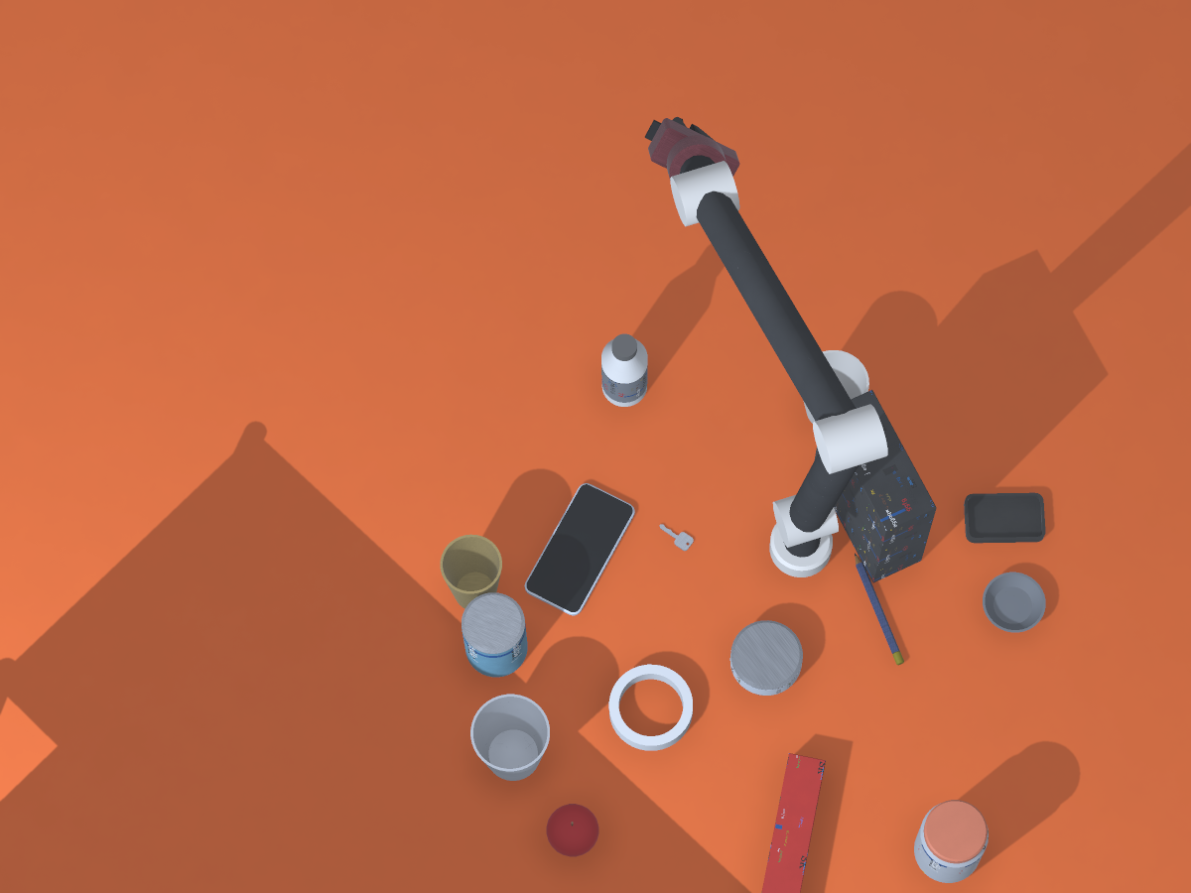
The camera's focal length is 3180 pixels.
The range from the camera to the jar at (951, 841) is 3.59 meters.
Looking through the camera, the can at (494, 634) is about 3.68 meters away.
From the viewpoint of this photo, the key at (679, 539) is 3.82 meters away.
